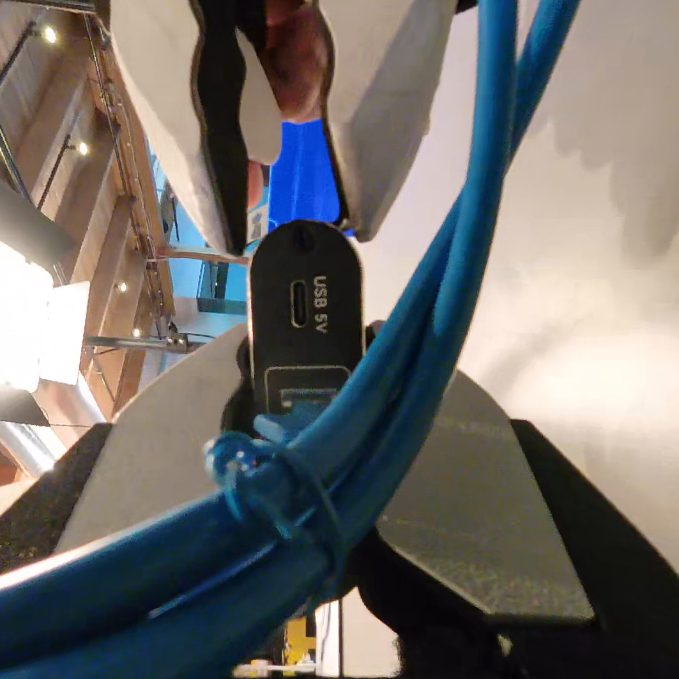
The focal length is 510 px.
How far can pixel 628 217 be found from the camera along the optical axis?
0.494 ft

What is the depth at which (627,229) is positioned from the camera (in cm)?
15.0

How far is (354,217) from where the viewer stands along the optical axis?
0.104 meters

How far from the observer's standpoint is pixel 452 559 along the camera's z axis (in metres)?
0.068

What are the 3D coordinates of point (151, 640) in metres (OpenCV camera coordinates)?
(-0.013, 0.021, 0.034)

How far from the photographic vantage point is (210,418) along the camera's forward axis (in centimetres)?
9.1

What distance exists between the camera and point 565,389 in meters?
0.170

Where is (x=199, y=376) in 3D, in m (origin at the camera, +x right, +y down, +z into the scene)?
(-0.029, 0.008, 0.102)

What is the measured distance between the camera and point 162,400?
0.095m

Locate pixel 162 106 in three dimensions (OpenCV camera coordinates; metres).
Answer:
(-0.037, -0.047, 0.108)

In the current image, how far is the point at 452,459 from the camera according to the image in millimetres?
85

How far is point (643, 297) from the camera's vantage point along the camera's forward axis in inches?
5.55

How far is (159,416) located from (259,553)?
0.151ft
